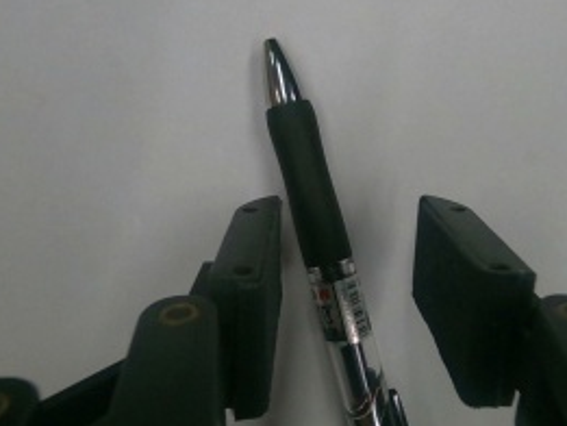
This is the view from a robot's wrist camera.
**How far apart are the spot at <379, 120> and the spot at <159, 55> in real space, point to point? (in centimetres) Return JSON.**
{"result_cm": 5.7}

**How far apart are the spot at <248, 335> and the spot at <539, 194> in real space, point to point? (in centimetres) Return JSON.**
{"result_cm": 9.2}

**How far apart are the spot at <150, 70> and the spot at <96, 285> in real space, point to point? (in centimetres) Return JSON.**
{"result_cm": 5.4}

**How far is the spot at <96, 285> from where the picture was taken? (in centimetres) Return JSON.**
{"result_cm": 11.6}

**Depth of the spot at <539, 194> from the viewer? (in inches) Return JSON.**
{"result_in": 4.8}

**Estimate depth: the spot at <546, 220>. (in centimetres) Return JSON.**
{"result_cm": 12.3}

